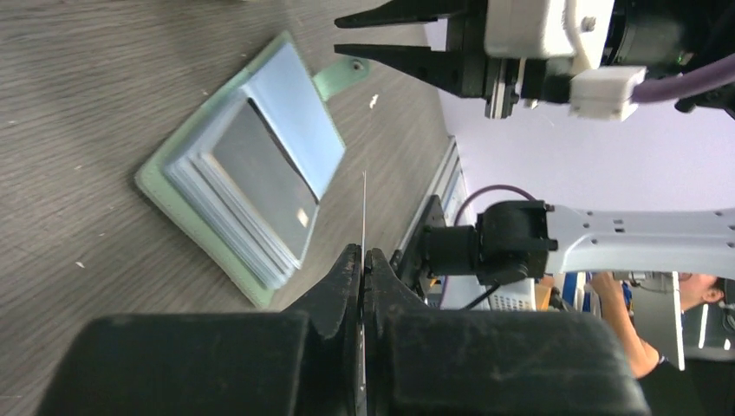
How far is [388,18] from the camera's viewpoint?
22.5 centimetres

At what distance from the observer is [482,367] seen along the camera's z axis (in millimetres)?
31

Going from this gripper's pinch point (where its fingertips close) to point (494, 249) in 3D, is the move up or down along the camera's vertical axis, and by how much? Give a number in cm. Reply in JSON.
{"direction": "down", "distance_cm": 2.4}

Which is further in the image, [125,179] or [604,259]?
[604,259]

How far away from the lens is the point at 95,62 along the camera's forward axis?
150 millimetres

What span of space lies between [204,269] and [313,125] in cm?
13.2

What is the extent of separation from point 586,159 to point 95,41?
2.330 feet

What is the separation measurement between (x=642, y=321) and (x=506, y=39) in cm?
115.0

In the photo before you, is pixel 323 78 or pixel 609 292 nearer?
pixel 323 78

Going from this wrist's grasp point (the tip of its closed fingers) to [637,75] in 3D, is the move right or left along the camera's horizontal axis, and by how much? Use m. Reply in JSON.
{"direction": "right", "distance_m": 0.094}

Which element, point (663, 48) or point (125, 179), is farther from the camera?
point (663, 48)

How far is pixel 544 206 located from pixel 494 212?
5.3 cm

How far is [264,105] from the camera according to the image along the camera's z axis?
0.749 feet

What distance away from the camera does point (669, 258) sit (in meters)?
0.356

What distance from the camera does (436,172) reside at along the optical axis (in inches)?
23.30

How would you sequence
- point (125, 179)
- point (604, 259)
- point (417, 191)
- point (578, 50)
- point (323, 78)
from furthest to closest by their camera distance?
point (417, 191)
point (604, 259)
point (323, 78)
point (125, 179)
point (578, 50)

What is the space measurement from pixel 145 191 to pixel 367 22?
0.544 ft

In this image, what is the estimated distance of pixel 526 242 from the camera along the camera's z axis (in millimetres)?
391

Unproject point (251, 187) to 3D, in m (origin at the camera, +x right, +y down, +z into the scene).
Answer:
(-0.063, -0.012, 0.204)

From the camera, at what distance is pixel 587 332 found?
0.033 m

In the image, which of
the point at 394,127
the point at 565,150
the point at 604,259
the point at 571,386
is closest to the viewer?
the point at 571,386

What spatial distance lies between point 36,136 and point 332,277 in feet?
0.389

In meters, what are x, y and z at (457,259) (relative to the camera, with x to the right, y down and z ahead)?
(0.106, 0.058, 0.443)

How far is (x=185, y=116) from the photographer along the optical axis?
7.36 inches

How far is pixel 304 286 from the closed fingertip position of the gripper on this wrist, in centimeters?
12.5

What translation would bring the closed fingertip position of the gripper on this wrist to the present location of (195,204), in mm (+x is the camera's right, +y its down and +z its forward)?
(-79, -21, 27)

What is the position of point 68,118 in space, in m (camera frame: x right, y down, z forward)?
(-0.113, -0.035, 0.140)
